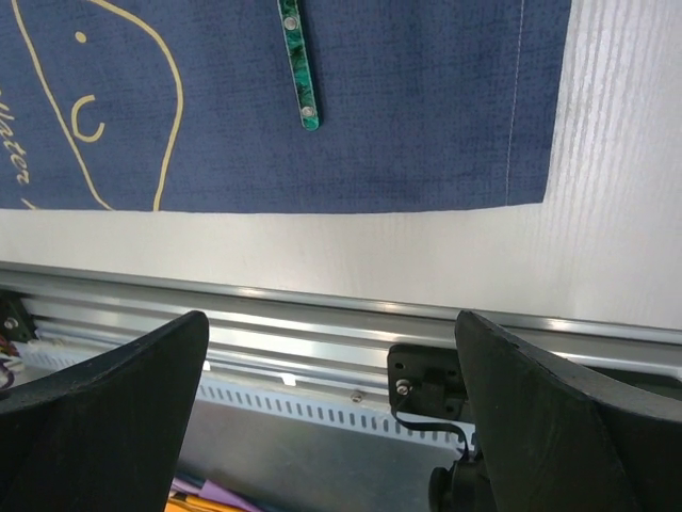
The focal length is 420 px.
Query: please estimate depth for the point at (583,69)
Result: From the lens, the point at (583,69) is about 199 mm away.
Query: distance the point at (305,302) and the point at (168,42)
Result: The distance of the point at (305,302) from the point at (168,42) is about 201 mm.
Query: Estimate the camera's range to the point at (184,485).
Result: The camera is separated from the point at (184,485) by 529 mm.
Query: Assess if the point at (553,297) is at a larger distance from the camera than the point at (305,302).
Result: Nope.
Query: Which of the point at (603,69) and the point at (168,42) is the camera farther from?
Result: Between the point at (603,69) and the point at (168,42), the greater distance from the camera belongs to the point at (168,42).
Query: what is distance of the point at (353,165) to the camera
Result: Measured from the camera, the point at (353,165) is 256 mm away.
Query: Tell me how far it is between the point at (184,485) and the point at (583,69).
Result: Taking depth into account, the point at (184,485) and the point at (583,69) are 595 mm apart.
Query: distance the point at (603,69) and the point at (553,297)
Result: Measured in 3D, the distance from the point at (603,69) to the point at (553,297) is 135 mm.
